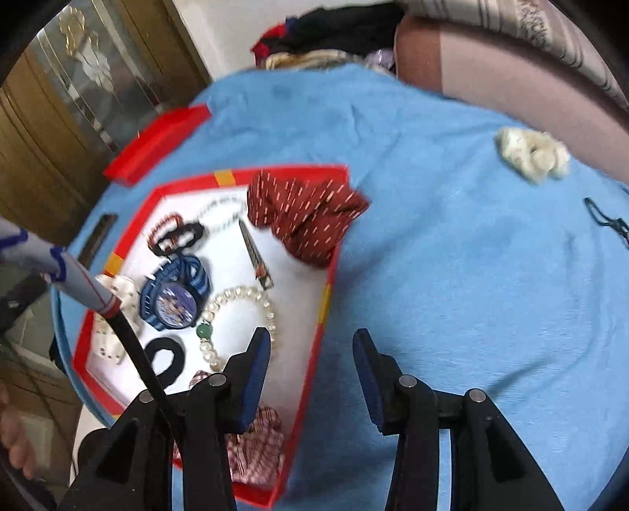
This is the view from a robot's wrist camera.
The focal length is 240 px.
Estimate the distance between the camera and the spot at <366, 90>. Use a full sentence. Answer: The range from the camera to the spot at <366, 90> is 0.329 m.
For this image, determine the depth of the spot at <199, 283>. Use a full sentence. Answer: Along the camera's viewing axis, the spot at <199, 283> is 0.176 m out.
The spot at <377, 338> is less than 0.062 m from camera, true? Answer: no
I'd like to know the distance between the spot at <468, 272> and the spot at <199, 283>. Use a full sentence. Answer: The actual distance between the spot at <468, 272> and the spot at <199, 283> is close to 0.208 m.
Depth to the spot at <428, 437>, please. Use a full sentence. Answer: The spot at <428, 437> appears at a camera distance of 0.050 m.
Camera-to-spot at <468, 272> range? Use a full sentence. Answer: The distance from the camera to the spot at <468, 272> is 0.157 m.
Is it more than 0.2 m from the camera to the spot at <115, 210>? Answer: yes
